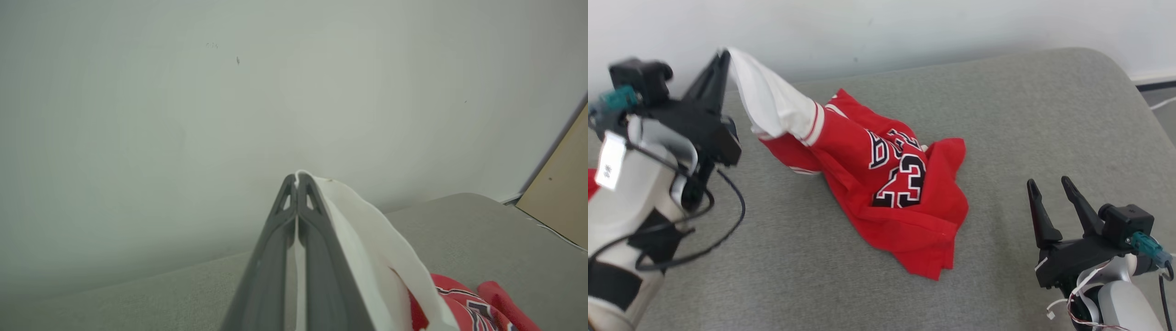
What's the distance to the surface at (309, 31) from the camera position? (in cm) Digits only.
30.7
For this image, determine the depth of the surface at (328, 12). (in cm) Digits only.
30.4
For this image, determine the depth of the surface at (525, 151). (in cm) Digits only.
80.5
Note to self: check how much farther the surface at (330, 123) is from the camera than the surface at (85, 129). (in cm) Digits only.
13.5
